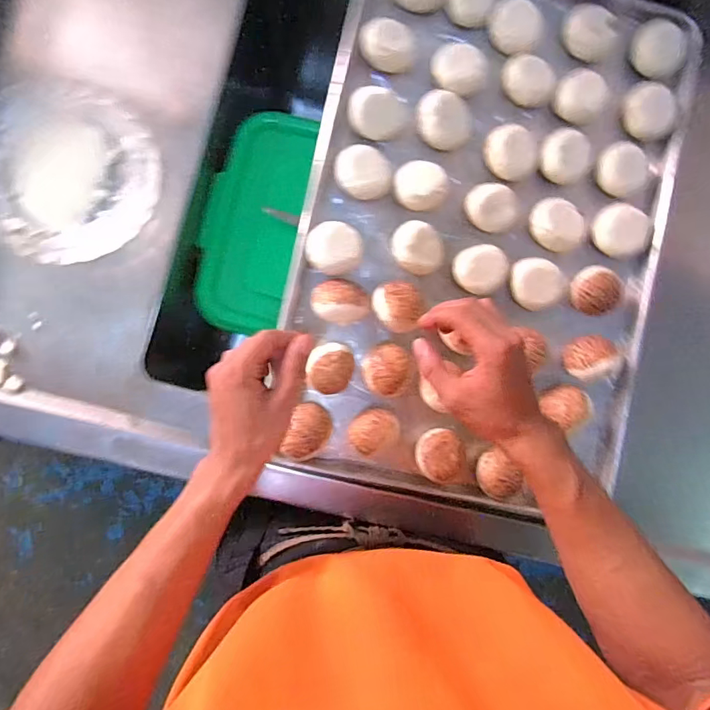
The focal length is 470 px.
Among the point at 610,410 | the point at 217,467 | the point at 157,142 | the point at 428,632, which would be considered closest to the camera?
the point at 428,632

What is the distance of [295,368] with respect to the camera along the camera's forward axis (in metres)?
0.40

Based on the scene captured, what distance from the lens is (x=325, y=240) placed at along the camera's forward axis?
0.49 meters

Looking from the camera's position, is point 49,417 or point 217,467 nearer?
point 217,467

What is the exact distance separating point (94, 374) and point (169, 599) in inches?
10.65

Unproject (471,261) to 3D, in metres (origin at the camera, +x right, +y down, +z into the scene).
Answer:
(0.132, -0.108, 0.509)

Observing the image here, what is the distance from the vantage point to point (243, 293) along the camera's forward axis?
57.8 centimetres

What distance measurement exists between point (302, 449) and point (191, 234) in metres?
0.30

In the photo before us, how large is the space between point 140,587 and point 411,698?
0.652 ft

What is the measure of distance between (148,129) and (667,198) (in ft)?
1.90

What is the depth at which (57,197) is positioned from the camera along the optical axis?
50.5 centimetres

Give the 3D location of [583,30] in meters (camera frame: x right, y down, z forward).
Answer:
(0.259, -0.370, 0.494)

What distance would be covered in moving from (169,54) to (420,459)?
529mm

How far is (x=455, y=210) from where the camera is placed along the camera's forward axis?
529 millimetres

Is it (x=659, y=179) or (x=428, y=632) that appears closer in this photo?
(x=428, y=632)

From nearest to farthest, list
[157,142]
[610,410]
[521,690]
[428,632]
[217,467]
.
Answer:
[521,690] < [428,632] < [217,467] < [157,142] < [610,410]

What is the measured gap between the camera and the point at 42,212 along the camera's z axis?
1.653ft

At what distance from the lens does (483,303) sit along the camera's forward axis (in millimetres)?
386

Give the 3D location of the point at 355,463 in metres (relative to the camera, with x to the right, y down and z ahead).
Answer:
(0.002, 0.114, 0.521)

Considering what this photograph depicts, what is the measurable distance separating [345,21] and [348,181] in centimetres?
18.0

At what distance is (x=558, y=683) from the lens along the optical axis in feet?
0.92

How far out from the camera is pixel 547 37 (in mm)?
505
